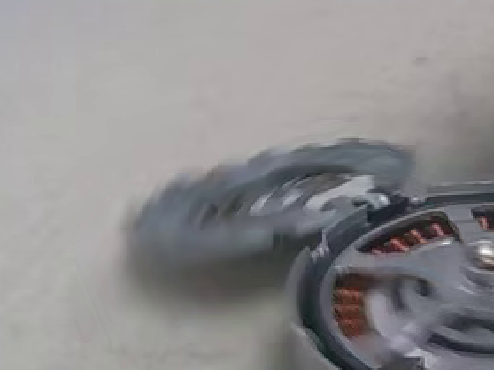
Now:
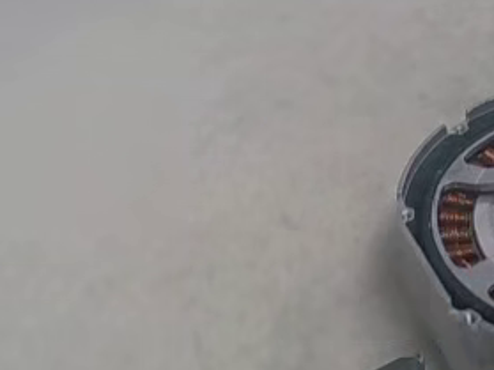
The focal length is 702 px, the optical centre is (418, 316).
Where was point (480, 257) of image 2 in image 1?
moved
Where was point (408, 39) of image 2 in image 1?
hidden
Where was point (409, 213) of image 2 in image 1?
moved
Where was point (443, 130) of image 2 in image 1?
moved
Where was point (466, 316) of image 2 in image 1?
moved
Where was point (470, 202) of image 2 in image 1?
moved
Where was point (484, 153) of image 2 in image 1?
moved
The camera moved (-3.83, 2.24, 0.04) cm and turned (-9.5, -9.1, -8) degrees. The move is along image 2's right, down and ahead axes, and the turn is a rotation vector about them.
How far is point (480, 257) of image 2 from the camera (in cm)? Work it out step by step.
In image 1: it moved, so can't triangulate
Depth by eye ~ 13.9 cm
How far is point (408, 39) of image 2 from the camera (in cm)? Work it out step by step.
In image 1: hidden, so can't triangulate
Depth by eye ~ 23.0 cm
